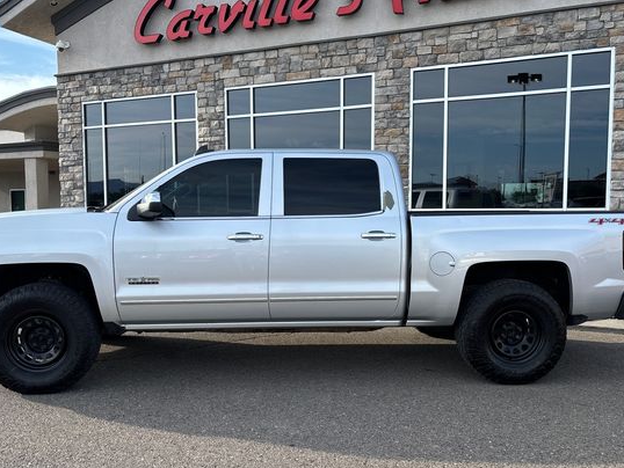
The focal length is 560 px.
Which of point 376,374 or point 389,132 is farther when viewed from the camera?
point 389,132

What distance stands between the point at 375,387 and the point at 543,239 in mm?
1907

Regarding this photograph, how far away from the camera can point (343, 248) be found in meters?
4.75

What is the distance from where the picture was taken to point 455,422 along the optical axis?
4094mm

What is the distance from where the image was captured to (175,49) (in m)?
13.3

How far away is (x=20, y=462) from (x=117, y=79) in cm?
1225

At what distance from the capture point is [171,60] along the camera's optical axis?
13.4 m

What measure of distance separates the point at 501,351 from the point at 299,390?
179 cm

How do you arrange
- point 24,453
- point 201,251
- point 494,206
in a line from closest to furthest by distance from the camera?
point 24,453
point 201,251
point 494,206

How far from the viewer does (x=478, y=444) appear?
3.72 m

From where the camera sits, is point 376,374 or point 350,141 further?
point 350,141

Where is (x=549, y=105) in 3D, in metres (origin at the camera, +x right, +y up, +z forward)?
(4.40, 2.38, 10.68)

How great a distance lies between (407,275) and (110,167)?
1157 cm

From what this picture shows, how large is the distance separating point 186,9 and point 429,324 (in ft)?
35.4

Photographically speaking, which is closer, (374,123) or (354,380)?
(354,380)

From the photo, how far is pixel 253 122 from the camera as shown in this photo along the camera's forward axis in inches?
505

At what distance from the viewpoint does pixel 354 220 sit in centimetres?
483

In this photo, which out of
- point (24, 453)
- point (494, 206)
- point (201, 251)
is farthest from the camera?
point (494, 206)

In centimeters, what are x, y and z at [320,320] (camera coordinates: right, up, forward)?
(7, -75, 489)

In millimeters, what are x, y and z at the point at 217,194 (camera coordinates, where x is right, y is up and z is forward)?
(-821, 347, 4879)

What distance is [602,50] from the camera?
10305 mm

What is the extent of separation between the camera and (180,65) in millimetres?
13341

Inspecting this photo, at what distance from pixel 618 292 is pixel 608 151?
6.41 meters
